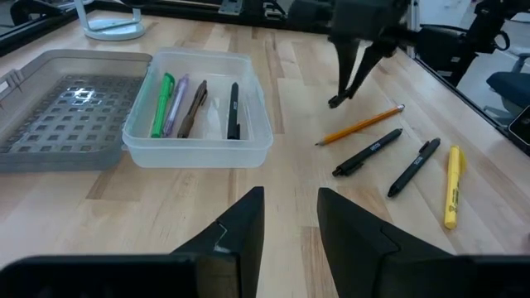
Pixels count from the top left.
Operator: Along the gripper's pointing direction, would the yellow pen @ [457, 157] lie beyond a 13 centimetres advance?
Robot: Yes.
Operator: How far left or right of the fingertips is the black pen @ [431, 145]? Say it as you would aloud.
Robot: Twenty centimetres right.
Operator: Which way, up or down in its own camera frame, should the end effector shift to point directly at the green pen @ [168, 81]?
Robot: Up.
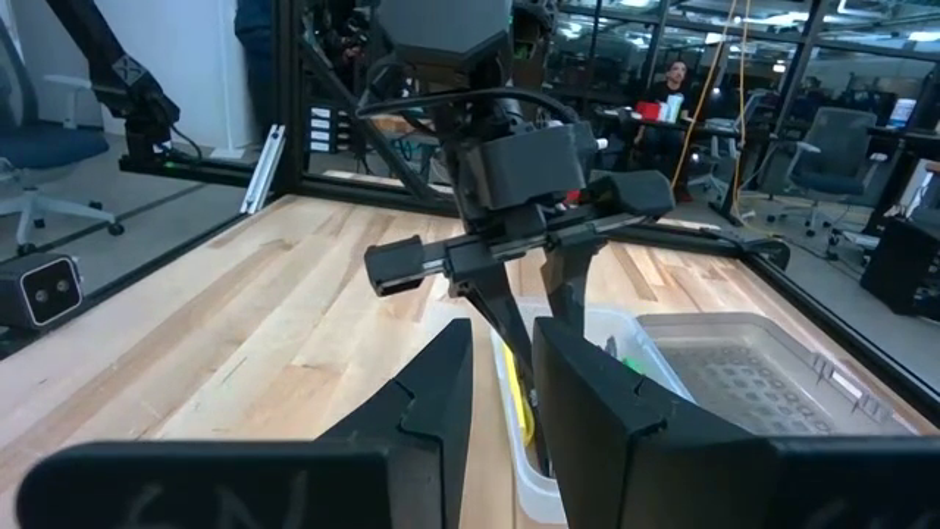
Operator: Along the gripper's pointing direction, would the yellow highlighter @ [526, 434] lie beyond a 9 centimetres advance?
Robot: Yes.
Operator: How far left or right of the fingertips is the yellow highlighter @ [526, 434]? Say it as you would aloud.
Robot: Three centimetres right.
Operator: Which way, up or down in its own camera frame, should the end effector shift to point directly at the yellow highlighter @ [526, 434]?
Robot: Down.
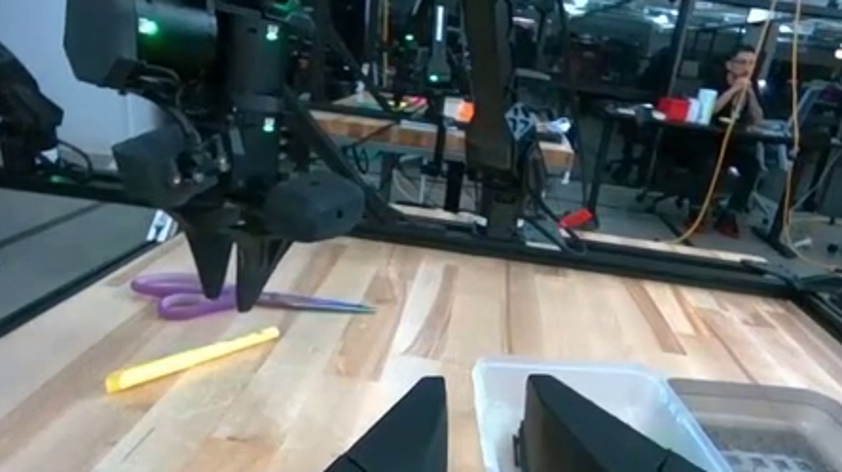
Operator: Along the gripper's pointing direction, would the yellow highlighter @ [133, 376] lie beyond a 40 centimetres advance?
Robot: No.
Operator: How far left or right of the fingertips is the yellow highlighter @ [133, 376]? Say it as you would aloud.
Robot: Twenty-one centimetres left.
